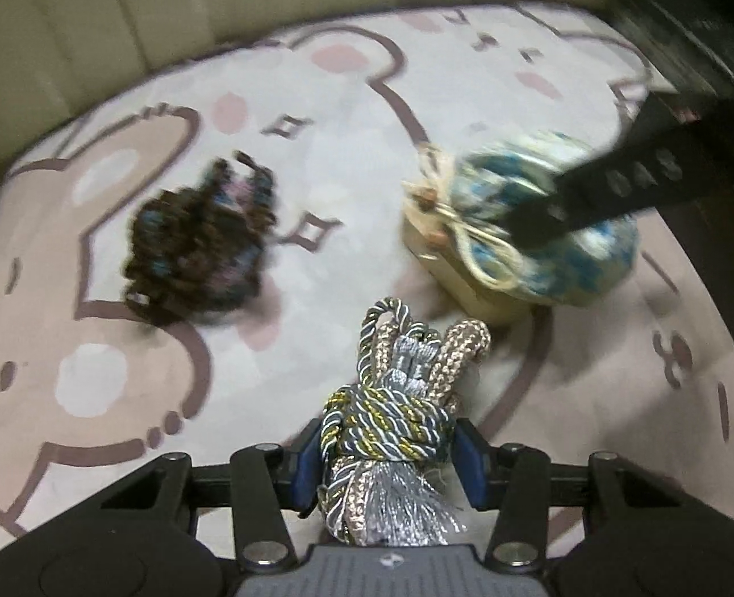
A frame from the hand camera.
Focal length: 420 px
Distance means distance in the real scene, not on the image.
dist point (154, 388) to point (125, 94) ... 26.5 cm
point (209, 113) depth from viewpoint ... 28.5 cm
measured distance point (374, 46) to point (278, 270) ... 22.5 cm
